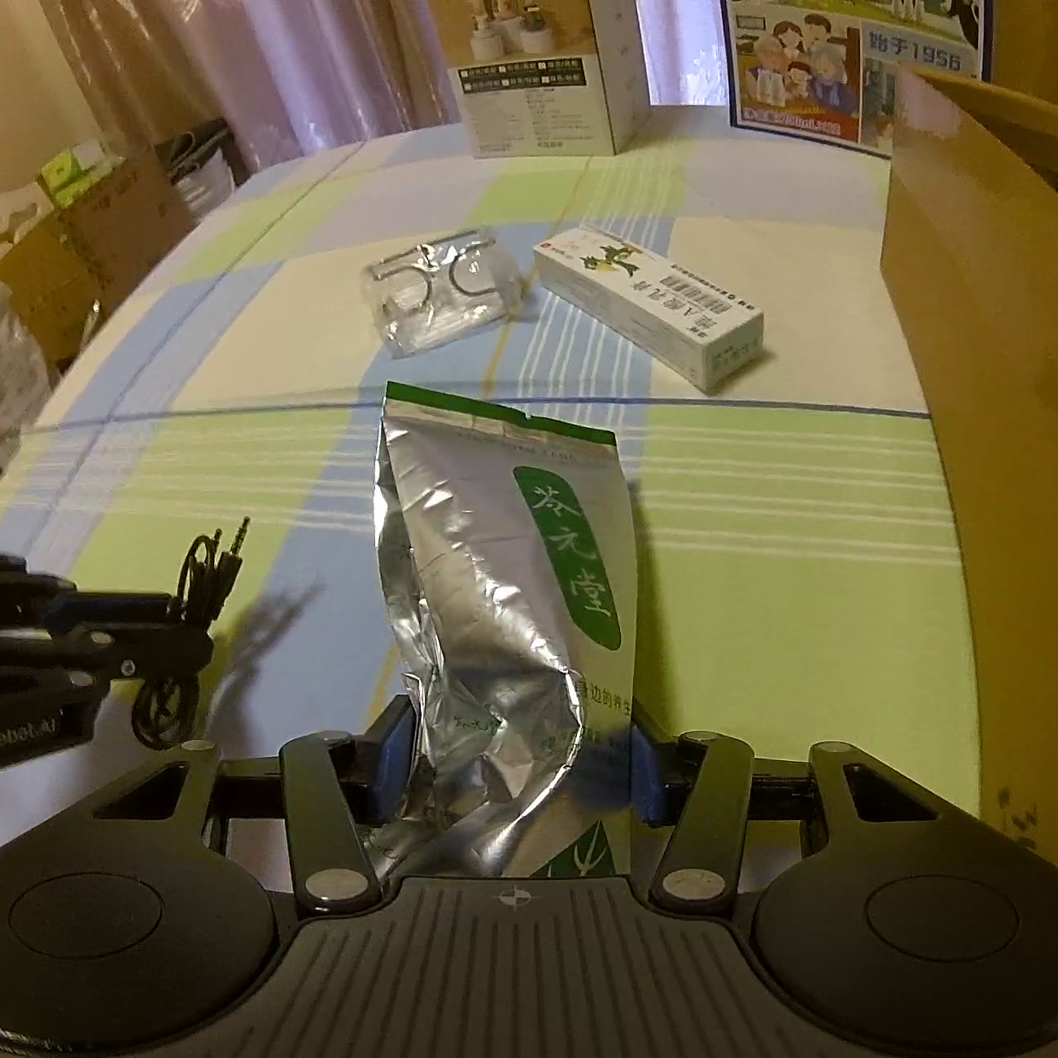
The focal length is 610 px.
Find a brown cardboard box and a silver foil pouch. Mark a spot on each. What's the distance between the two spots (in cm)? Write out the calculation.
Brown cardboard box: pixel (93, 251), depth ≈ 83.3 cm
Silver foil pouch: pixel (504, 519), depth ≈ 13.2 cm
Gap across the image ≈ 98.1 cm
Depth gap = 83.3 − 13.2 = 70.1 cm
Distance = √(gap across the image² + depth gap²) = √(98.1² + 70.1²) = 120.6 cm
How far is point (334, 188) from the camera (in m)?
0.49
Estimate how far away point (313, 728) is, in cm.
20.0
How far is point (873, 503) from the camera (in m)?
0.20
